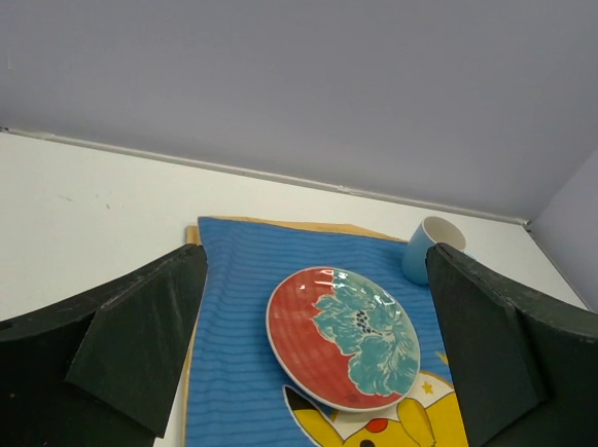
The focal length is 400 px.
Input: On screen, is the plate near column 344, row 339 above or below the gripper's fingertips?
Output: Below
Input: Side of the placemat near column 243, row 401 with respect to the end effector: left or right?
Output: Left
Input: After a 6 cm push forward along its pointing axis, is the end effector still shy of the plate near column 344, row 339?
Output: Yes
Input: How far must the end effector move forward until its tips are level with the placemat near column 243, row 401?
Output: Approx. 0.027 m
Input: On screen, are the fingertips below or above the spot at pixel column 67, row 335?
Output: Above
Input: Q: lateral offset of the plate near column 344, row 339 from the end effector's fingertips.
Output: Right 0.022 m
